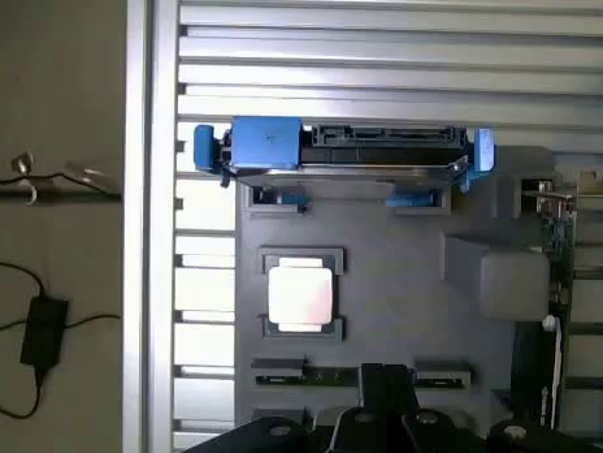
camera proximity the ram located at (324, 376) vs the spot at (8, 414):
the ram located at (324, 376)
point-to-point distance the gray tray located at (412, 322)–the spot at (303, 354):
0.079 m
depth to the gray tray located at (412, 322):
0.346 m
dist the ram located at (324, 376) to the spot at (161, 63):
0.247 m
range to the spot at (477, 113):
0.348 m
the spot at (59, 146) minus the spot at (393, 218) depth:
0.956 m
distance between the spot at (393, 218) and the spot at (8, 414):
1.334 m
